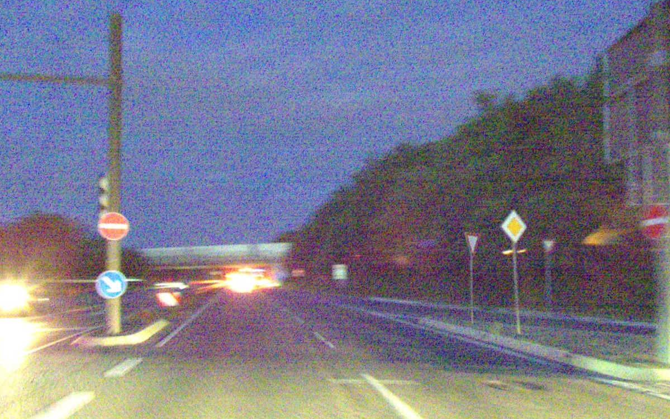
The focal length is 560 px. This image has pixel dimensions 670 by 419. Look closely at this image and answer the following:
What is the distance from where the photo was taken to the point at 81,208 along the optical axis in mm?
12088

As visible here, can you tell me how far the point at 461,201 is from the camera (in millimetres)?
40454

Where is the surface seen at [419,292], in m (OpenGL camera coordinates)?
(6.53, -6.19, -42.53)

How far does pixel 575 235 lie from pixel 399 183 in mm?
28717

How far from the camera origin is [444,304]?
35.8 meters

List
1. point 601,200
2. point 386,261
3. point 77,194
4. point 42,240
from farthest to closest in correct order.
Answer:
point 42,240 > point 386,261 > point 601,200 > point 77,194

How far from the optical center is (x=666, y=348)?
10841 millimetres

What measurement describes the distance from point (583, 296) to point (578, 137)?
15.1m

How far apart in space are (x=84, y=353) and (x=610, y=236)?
23.1 meters

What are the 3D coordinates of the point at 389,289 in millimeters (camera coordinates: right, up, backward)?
(4894, -7038, -50206)

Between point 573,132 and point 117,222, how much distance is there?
1324 inches

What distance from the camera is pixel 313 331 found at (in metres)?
15.9

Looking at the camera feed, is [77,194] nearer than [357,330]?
Yes

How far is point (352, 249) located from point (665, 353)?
158ft

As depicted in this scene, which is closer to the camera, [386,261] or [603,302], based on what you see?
[603,302]

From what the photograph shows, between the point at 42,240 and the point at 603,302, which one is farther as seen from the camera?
the point at 42,240

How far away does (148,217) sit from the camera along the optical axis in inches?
494

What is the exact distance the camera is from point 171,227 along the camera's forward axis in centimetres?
1254

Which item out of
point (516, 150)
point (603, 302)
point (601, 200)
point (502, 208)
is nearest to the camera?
point (603, 302)

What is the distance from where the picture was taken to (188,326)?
54.7ft

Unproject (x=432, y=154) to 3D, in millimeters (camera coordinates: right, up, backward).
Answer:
(11532, 6245, -66678)

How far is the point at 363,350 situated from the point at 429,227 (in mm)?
31304

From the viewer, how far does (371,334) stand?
15119mm
